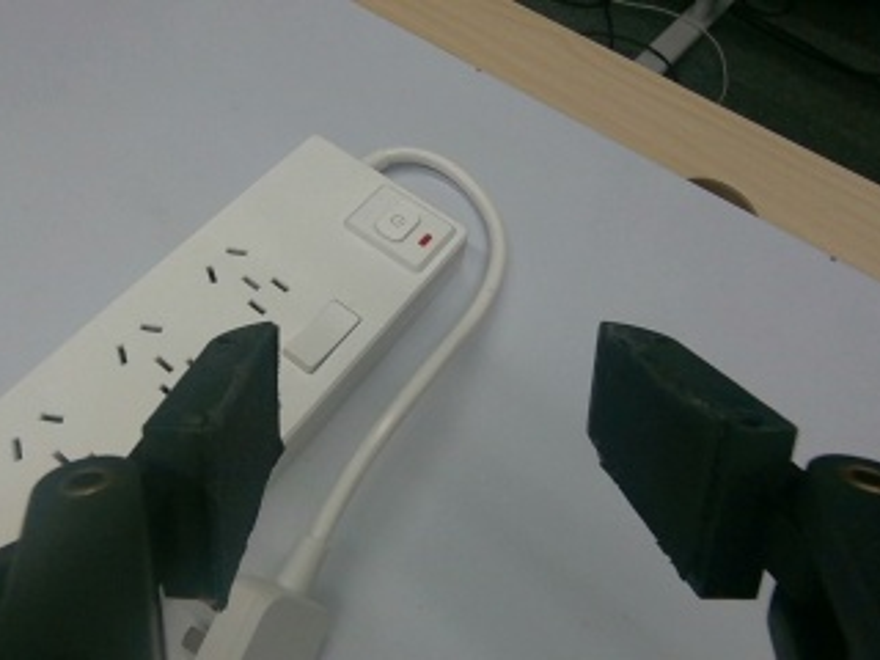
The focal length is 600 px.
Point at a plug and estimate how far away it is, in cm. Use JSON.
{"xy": [270, 625], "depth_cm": 16.5}
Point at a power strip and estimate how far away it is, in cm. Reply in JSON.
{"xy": [323, 254], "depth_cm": 23.9}
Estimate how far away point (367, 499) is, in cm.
21.8
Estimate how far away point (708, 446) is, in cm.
7.3
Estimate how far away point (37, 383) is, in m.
0.207
